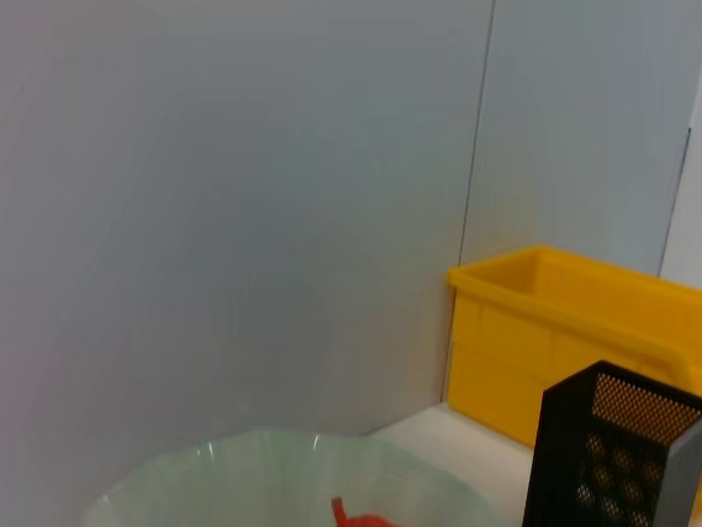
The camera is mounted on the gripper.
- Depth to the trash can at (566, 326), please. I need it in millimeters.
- The depth is 520 mm.
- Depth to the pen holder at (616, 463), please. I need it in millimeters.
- The depth is 394 mm.
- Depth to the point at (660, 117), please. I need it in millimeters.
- The depth is 784 mm.
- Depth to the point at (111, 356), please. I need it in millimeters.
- The depth is 386 mm.
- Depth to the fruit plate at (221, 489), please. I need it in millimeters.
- The depth is 430 mm.
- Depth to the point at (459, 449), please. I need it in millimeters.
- The depth is 565 mm.
